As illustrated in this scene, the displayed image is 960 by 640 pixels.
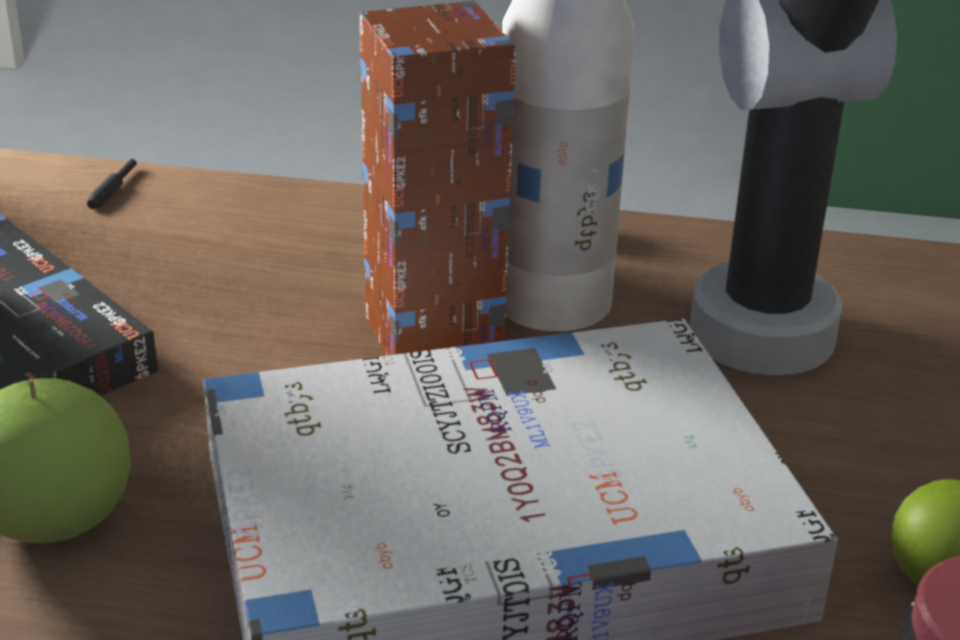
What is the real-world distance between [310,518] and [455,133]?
236 mm

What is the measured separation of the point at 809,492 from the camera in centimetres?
80.1

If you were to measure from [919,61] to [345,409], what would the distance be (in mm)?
1998

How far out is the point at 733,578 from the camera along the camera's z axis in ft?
2.25

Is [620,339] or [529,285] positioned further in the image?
[529,285]

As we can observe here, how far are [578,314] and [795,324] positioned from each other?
0.13m

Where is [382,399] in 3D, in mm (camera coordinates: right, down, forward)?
(-51, 41, 774)

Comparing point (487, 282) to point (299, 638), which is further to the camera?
point (487, 282)

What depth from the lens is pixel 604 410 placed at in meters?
0.77

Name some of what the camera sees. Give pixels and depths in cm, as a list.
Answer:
- plug [109, 186]: 105.6 cm

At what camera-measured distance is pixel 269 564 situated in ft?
2.18

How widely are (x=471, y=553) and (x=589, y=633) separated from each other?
0.07 m

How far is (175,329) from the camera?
921mm

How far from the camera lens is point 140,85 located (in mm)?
3077

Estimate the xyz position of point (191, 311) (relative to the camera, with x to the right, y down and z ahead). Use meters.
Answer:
(-0.181, -0.005, 0.939)

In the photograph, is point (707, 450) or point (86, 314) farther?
point (86, 314)

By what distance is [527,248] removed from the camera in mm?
903

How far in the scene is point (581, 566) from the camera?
669 mm
